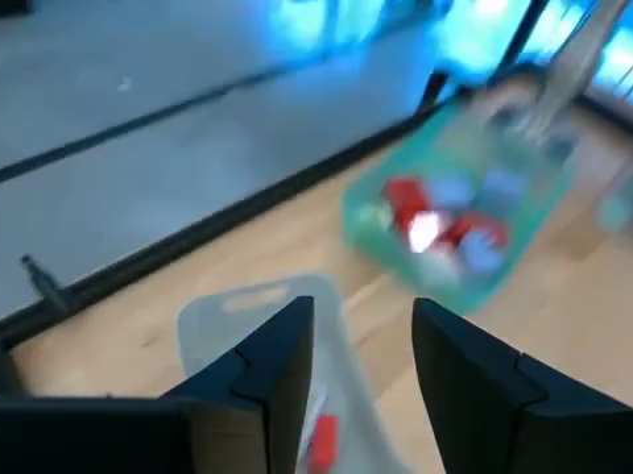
**how much deeper in the frame is point x=156, y=49 than point x=81, y=289
Give it in meters. Roughly is fine.**
1.7 m

**What's the depth to point x=482, y=282 in meters? Roughly is fine.**
0.4 m

**Find which of point x=135, y=169 and point x=61, y=46 lies farther from the camera.**
Point x=61, y=46

**Point x=464, y=45 or point x=269, y=124, which one's closer?**
Point x=269, y=124

**What's the spatial distance between point x=464, y=45 and point x=81, y=289 in meters? Roughly is fine.**
2.7 m

